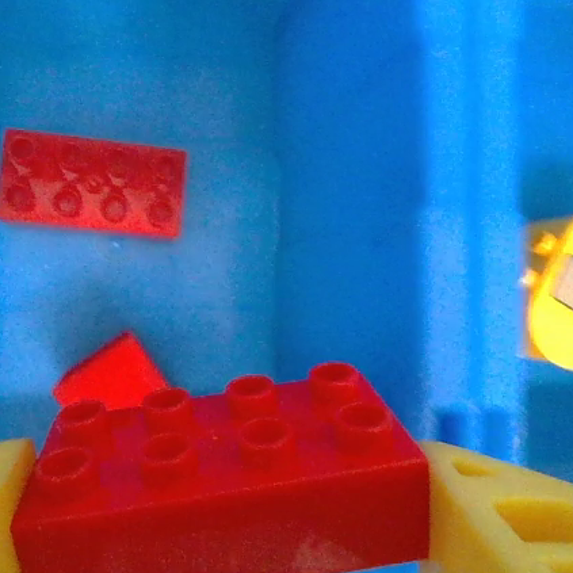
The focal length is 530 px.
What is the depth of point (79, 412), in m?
0.096
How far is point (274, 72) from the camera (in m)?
0.215
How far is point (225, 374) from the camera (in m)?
0.211
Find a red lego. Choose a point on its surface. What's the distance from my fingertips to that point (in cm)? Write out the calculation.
Where the fingertips would meet: at (222, 477), depth ~ 9.3 cm
Red lego: at (264, 482), depth ~ 7.6 cm
Ahead = object depth - fingertip depth = 7.6 - 9.3 = -1.7 cm
Right of the fingertips ~ 0.6 cm
Down from the fingertips ~ -0.5 cm
Straight-line distance = sqrt(ahead**2 + right**2 + down**2) = sqrt((-1.7)**2 + 0.6**2 + (-0.5)**2) = 1.9 cm
